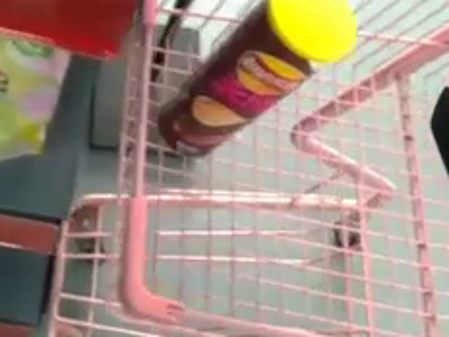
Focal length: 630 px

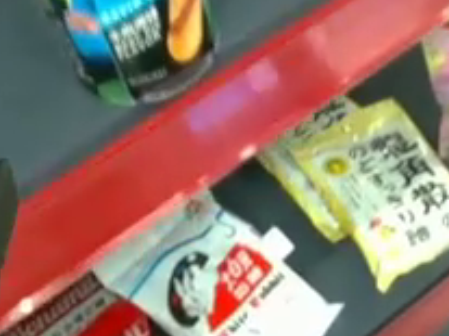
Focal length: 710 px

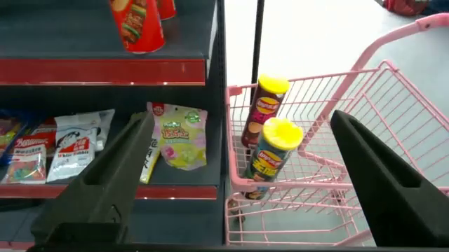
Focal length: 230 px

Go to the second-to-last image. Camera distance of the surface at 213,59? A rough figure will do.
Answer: Roughly 30 centimeters.
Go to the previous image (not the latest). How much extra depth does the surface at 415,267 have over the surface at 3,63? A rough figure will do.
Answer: Approximately 33 centimeters.
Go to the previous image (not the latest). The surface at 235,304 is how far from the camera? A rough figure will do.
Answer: About 65 centimeters from the camera.
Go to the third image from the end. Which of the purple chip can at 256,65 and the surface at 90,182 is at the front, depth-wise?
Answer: Going with the purple chip can at 256,65.
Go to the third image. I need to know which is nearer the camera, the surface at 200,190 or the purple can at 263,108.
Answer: I'd say the purple can at 263,108.
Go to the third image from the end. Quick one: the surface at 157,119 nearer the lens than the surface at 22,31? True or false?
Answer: False.
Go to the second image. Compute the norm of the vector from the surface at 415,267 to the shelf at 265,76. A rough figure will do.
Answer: I'd say 42 centimeters.
